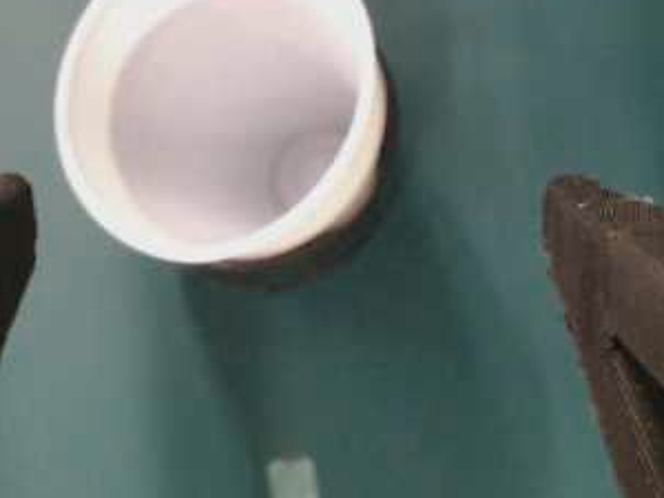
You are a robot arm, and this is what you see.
| the surface at <264, 337> observed depth | 38.9 cm |
| the surface at <282, 353> observed depth | 38.8 cm |
| the surface at <634, 401> observed depth | 10.6 cm |
| the surface at <530, 229> observed depth | 39.3 cm |
| the surface at <204, 158> observed depth | 36.2 cm |
| the surface at <74, 167> observed depth | 31.4 cm |
